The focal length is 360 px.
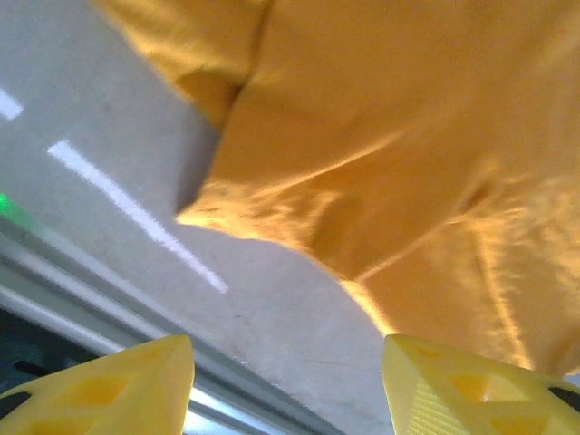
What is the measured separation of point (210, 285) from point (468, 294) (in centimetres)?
21.4

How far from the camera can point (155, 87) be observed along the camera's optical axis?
0.143 metres

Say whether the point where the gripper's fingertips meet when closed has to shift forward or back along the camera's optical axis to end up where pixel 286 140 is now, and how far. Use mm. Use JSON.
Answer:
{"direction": "forward", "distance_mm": 63}

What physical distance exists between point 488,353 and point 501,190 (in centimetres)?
22.3

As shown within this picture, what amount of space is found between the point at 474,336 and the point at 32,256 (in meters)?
0.350

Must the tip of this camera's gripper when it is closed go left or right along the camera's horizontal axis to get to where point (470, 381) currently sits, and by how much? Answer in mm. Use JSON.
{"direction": "right", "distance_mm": 37}

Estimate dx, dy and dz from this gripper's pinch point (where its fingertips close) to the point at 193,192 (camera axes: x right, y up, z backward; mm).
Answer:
(-45, 48, -78)

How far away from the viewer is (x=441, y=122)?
18.5 centimetres

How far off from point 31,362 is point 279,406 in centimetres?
18.4

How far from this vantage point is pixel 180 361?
0.083 metres

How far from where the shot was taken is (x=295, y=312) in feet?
0.778

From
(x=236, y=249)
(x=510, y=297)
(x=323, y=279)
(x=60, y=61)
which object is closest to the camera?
(x=60, y=61)

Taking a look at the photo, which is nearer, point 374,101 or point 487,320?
point 374,101

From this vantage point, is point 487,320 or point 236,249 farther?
point 487,320

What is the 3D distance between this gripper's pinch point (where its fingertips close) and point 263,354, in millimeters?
167

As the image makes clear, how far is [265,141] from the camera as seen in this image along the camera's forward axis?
15.4 centimetres

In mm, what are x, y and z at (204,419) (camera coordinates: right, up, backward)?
(-60, -149, -263)

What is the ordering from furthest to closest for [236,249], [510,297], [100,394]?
[510,297], [236,249], [100,394]

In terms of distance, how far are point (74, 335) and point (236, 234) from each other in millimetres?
104

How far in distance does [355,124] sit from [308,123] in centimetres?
2.4

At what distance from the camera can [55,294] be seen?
0.182 metres

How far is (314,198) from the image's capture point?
18.1cm

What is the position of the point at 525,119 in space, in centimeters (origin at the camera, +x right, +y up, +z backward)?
(13.9, 5.8, -20.4)

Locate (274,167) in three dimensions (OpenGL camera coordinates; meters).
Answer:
(-0.005, 0.023, -0.158)

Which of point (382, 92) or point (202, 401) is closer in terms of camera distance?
point (382, 92)

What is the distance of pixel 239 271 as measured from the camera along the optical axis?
0.204 metres

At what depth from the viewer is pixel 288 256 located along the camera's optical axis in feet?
0.691
